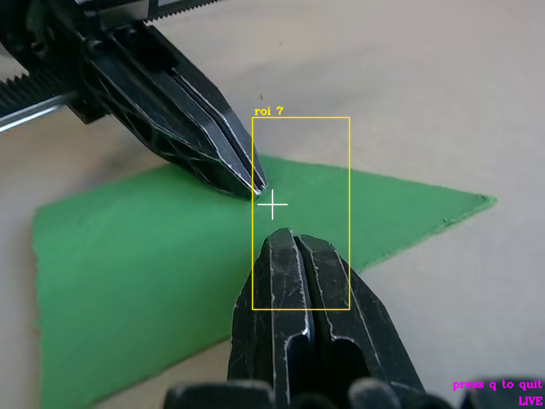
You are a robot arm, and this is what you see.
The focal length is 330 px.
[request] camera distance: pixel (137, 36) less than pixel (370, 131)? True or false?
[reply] true
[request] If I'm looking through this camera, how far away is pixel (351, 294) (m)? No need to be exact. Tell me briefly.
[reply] It's 0.07 m away.
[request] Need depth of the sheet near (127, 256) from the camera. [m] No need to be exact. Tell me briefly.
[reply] Looks like 0.11 m.
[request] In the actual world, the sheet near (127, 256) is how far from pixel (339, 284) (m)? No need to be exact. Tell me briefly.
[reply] Around 0.07 m, point to point.
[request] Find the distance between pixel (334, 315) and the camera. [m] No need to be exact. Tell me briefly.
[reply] Approximately 0.06 m.
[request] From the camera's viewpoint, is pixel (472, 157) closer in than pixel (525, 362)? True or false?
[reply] false
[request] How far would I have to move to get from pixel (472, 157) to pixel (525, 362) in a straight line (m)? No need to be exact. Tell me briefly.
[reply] Estimated: 0.07 m.
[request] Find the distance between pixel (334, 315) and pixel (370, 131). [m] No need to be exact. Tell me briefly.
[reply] Straight line: 0.10 m.
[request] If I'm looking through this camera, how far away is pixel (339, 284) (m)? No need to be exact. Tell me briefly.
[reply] That's 0.07 m.
